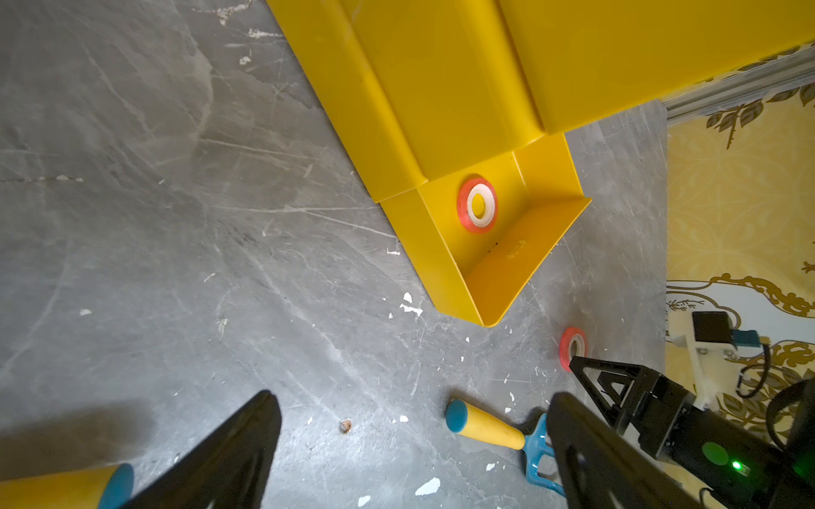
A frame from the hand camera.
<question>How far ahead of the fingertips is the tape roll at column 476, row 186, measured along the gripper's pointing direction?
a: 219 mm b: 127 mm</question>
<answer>a</answer>
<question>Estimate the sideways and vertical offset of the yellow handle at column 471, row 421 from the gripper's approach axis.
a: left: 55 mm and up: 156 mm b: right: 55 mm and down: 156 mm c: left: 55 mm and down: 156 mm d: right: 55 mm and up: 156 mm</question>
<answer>b</answer>
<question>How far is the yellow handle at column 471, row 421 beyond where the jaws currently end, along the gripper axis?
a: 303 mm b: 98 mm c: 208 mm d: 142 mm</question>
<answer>b</answer>
